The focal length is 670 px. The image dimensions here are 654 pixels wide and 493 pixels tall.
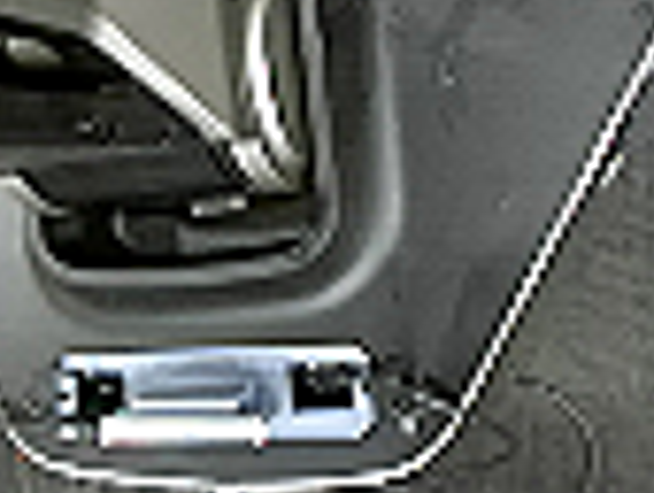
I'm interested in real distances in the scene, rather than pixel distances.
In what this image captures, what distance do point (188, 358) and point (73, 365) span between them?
90mm

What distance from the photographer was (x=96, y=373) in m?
0.47

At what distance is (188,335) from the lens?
1.475ft

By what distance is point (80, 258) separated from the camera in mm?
464

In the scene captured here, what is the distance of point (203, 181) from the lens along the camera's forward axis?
374 millimetres

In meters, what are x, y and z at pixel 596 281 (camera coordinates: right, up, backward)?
(0.273, -0.035, -0.668)

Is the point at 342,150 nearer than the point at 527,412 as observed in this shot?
Yes

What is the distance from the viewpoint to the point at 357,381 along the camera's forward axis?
41.0 cm

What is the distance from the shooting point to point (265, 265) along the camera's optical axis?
408mm

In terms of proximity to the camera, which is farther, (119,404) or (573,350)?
(573,350)

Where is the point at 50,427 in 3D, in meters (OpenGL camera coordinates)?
(-0.188, -0.123, -0.475)

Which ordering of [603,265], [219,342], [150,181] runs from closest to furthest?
1. [150,181]
2. [219,342]
3. [603,265]

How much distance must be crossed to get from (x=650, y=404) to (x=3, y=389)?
0.58 meters

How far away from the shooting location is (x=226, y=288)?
0.42 m

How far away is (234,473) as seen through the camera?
42.3cm

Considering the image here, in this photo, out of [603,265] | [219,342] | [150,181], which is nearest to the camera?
[150,181]

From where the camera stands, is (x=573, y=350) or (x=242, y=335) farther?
(x=573, y=350)

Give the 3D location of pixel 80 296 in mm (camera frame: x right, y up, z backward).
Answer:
(-167, -34, -469)

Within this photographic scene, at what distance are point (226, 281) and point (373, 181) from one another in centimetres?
10.9

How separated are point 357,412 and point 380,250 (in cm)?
9.8

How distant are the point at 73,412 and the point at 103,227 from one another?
12.7 centimetres

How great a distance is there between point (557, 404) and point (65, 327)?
1.604 feet

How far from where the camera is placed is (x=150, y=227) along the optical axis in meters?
0.48
